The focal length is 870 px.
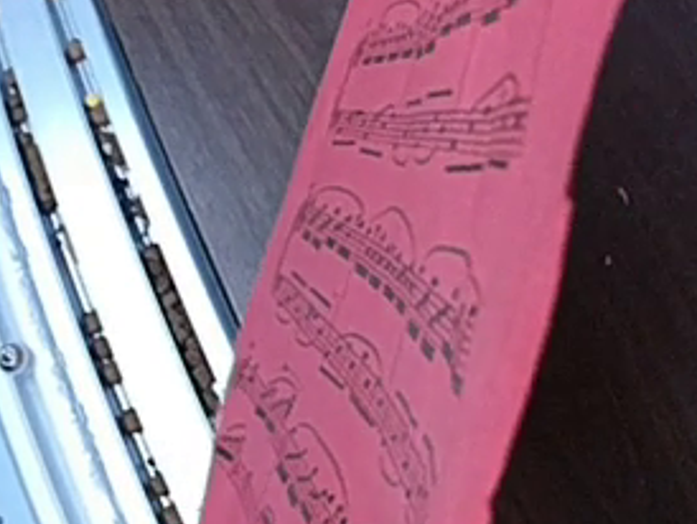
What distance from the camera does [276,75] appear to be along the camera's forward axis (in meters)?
0.31

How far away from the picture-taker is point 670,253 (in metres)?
0.28

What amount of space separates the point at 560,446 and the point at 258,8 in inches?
7.51

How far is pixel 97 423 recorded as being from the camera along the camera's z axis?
0.920ft

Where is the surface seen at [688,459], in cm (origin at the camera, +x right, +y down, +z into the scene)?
(10.9, 6.3, 25.8)

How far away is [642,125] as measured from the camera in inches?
11.32

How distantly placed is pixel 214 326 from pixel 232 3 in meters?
0.12

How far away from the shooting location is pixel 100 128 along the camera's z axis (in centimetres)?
31.0

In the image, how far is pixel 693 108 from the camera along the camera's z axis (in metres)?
0.29

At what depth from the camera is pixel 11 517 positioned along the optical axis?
273 millimetres

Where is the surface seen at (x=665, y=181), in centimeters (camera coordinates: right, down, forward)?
(10.8, -2.7, 28.1)

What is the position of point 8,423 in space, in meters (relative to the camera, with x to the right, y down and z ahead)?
(-0.118, 0.056, 0.282)

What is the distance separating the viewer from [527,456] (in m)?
0.27

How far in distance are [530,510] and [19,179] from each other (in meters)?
0.22

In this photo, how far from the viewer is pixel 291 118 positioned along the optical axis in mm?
304
